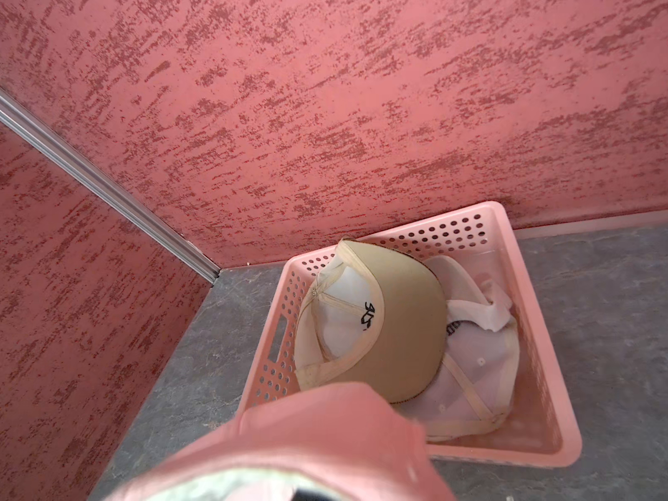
With respect to the image's vertical axis, is the pink basket near <537, 439> displaced down or up from the beige-and-white cap near <373, 310>?
(a) down
(b) up
a
How should the gripper move laterally to back off from the beige-and-white cap near <373, 310>: to the right or to the left?
(a) left
(b) right
a
The beige-and-white cap near <373, 310> stays put; if you carried the pink basket near <537, 439> there, would you move it right or left across the image?
(a) left
(b) right
a
From the camera's point of view, does the beige-and-white cap near <373, 310> need to move closer or farther to get to the pink basket near <537, 439>?
(a) farther
(b) closer
b
